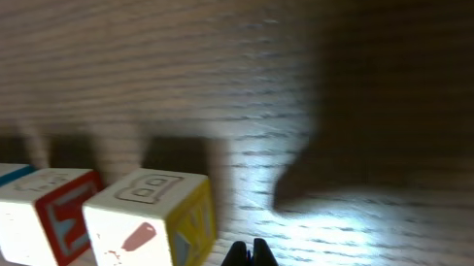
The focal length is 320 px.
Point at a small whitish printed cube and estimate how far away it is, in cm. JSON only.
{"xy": [148, 216], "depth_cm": 9.0}
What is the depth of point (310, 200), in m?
0.10
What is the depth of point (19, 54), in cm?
12.3
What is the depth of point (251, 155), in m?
0.10
